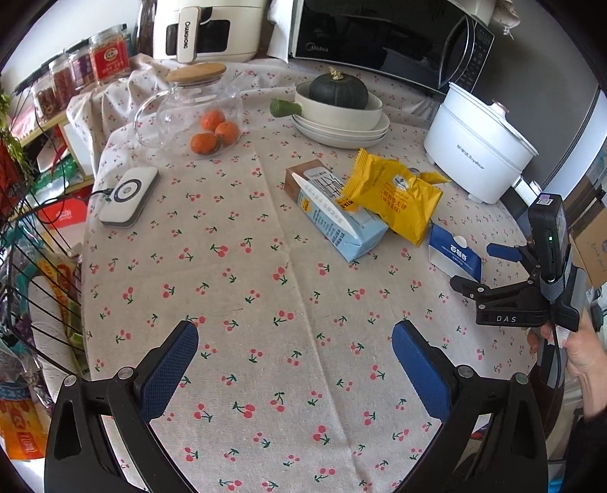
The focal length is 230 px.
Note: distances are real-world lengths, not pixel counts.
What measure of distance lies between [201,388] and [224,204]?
0.647 feet

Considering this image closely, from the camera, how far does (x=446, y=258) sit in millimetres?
233

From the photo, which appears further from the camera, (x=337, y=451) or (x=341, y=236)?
(x=341, y=236)

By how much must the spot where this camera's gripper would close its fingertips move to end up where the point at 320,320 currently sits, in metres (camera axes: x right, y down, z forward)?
(0.022, 0.023, 0.075)

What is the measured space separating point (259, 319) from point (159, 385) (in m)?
0.133

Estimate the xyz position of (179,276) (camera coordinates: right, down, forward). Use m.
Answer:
(-0.113, 0.020, 0.205)

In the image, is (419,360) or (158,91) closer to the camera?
(419,360)

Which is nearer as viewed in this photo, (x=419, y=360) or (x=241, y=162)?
(x=419, y=360)

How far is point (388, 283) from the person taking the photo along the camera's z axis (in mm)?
236

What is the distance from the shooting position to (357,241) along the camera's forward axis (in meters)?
0.216

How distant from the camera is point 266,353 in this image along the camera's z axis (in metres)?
0.183

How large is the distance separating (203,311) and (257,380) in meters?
0.077

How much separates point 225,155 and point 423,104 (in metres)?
0.507

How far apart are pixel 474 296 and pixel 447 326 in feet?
0.172

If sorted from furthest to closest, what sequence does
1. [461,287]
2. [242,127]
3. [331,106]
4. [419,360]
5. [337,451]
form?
[242,127] > [331,106] > [461,287] > [337,451] > [419,360]

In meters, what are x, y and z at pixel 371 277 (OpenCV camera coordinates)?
(0.079, 0.022, 0.236)

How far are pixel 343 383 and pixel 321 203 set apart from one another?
0.569 ft

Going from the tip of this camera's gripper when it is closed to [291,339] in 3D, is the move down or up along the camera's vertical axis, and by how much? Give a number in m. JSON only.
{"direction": "down", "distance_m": 0.037}

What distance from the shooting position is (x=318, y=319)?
20.5cm

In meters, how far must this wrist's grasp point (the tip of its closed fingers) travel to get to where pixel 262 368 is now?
0.079

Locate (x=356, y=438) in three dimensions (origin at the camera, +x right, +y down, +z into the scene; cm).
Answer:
(5.1, 15.6, 15.0)

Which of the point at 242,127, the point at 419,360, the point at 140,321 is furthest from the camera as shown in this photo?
the point at 242,127

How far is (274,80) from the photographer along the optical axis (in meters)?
0.354

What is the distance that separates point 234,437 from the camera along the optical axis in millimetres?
141

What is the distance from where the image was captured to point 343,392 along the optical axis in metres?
0.172

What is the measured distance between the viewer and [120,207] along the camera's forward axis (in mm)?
218

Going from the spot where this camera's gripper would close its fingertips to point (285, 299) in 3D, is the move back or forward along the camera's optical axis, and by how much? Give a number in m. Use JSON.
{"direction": "forward", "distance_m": 0.080}
